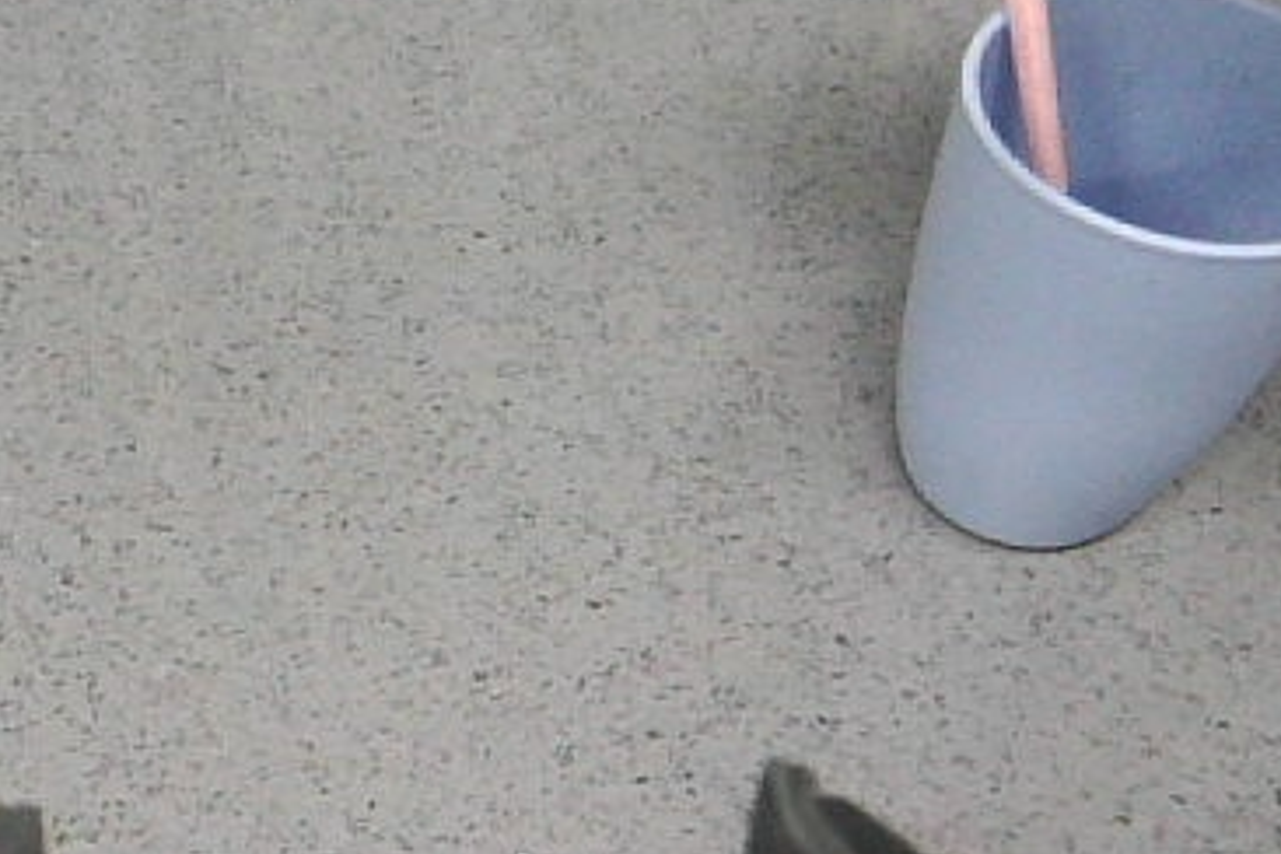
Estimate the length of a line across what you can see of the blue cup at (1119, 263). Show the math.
Actual size ≈ 7.5 cm
Opposite edges: (945, 137), (1268, 371)
Size in the image = √((1268 - 945)² + (371 - 137)²) = 399 px
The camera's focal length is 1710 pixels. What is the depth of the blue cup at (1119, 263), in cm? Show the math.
Depth = focal length × actual size / size in the image = 1710 × 7.5 / 399 = 32.1 cm
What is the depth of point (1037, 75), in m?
0.33
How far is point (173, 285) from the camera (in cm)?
43.7
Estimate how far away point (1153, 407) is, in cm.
33.2
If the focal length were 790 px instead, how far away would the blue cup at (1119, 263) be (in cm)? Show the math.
Depth = focal length × actual size / size in the image = 790 × 7.5 / 399 = 14.8 cm
